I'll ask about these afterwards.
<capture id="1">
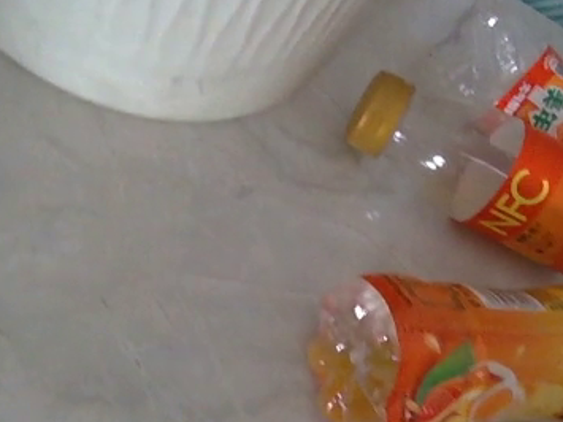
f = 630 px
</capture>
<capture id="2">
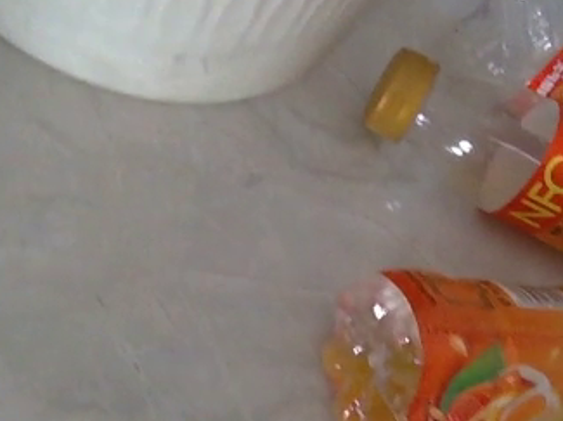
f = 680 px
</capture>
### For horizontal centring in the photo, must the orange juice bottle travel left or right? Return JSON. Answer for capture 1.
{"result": "left"}

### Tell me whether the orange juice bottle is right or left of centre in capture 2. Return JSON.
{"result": "right"}

